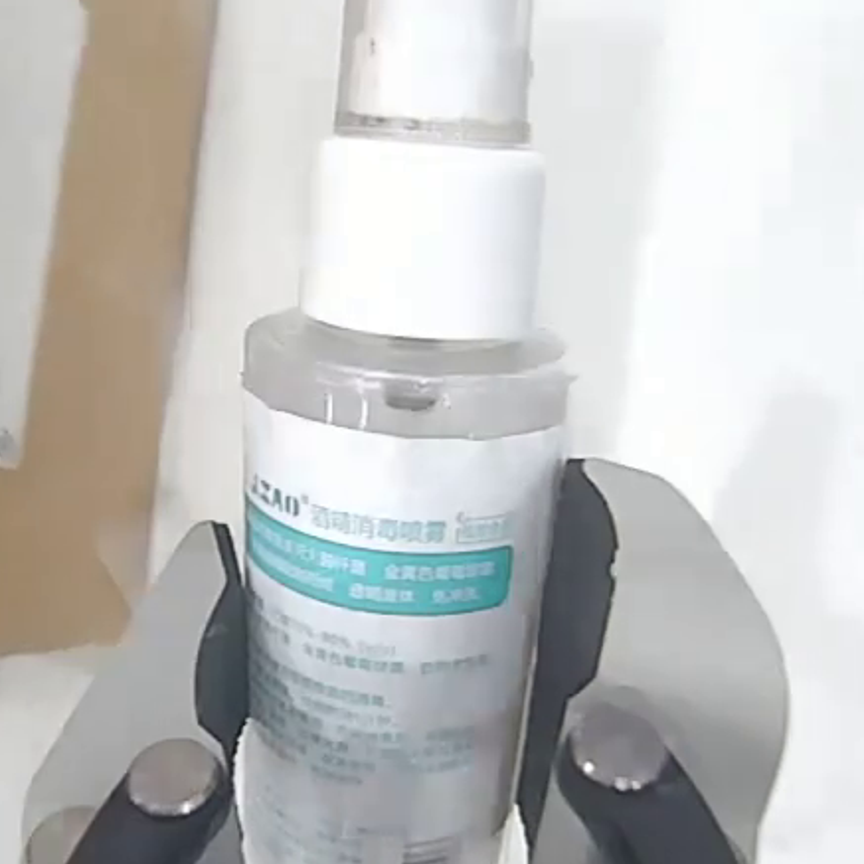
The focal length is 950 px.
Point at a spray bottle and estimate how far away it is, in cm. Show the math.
Position in the image: (402, 526)
Endpoints: (243, 419), (563, 424)
Size in the image = √((563 - 243)² + (424 - 419)²) = 320 px
Actual size ≈ 3.7 cm
Distance from the camera = focal length × actual size / size in the image = 950 × 3.7 / 320 = 11.0 cm
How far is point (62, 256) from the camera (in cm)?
25.8
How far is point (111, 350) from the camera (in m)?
0.287
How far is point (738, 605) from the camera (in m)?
0.101
